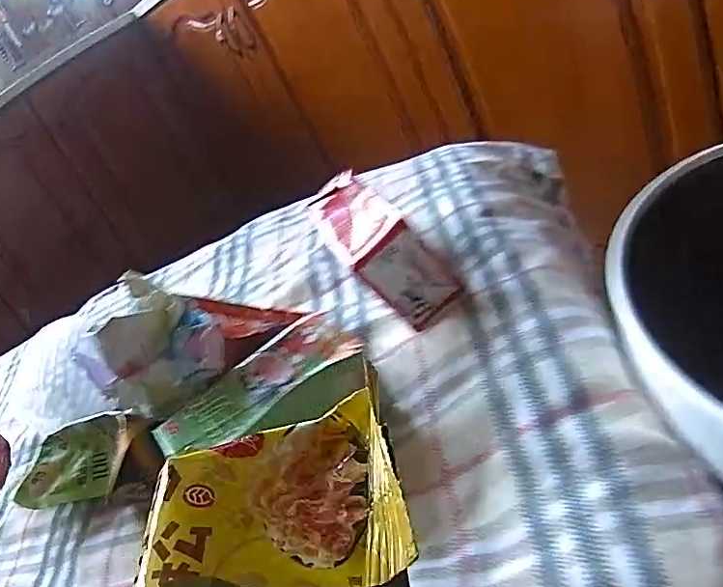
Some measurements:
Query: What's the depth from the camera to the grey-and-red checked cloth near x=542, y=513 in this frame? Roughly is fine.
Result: In this image, the depth of the grey-and-red checked cloth near x=542, y=513 is roughly 0.16m.
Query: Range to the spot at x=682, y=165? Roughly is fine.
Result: The distance between the camera and the spot at x=682, y=165 comes out to 0.24m.
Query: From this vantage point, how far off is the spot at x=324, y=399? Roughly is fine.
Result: Measured from the camera, the spot at x=324, y=399 is 0.22m away.
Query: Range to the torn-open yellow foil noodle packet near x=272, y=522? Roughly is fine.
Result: In this image, the depth of the torn-open yellow foil noodle packet near x=272, y=522 is roughly 0.10m.
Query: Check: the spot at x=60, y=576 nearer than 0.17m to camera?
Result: No
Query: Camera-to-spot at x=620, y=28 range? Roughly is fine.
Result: Relative to the camera, the spot at x=620, y=28 sits at a depth of 0.58m.
